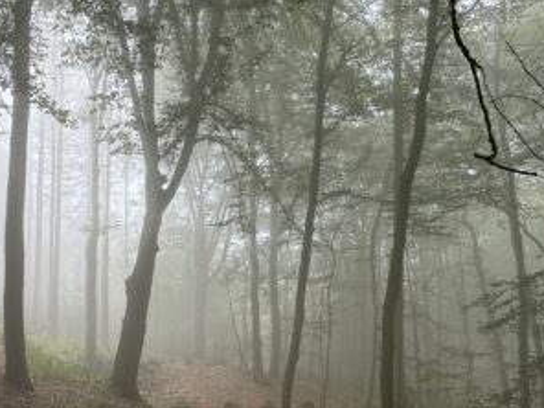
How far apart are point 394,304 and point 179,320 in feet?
94.6

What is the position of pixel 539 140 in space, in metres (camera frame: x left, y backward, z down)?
(-6.97, -16.55, -1.63)

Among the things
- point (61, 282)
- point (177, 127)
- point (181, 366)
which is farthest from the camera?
point (61, 282)

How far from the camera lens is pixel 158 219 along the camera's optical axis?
52.4ft

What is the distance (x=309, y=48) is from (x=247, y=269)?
49.4 feet

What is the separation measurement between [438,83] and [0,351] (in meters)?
15.5

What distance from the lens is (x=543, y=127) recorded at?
17.4m

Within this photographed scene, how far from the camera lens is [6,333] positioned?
1292 centimetres

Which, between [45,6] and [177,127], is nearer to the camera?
[177,127]

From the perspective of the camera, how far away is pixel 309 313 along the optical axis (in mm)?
37451

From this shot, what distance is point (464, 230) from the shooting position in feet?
113

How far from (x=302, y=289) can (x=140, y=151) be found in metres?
6.12

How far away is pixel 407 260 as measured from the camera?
2763 cm

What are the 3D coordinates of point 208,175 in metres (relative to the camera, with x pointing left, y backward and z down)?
(3.30, -29.77, -1.42)

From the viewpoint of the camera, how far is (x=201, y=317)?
30780 millimetres

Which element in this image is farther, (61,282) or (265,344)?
(61,282)

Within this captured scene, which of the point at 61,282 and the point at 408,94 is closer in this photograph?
the point at 408,94

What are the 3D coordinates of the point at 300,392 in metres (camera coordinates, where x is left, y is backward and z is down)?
(-1.02, -21.89, 7.10)

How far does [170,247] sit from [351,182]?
59.6 ft

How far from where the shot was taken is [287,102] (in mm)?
20187

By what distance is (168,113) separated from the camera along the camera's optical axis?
14.6 meters

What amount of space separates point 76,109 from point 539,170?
22991 mm

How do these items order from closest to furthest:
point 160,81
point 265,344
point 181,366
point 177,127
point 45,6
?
point 177,127 → point 45,6 → point 181,366 → point 160,81 → point 265,344
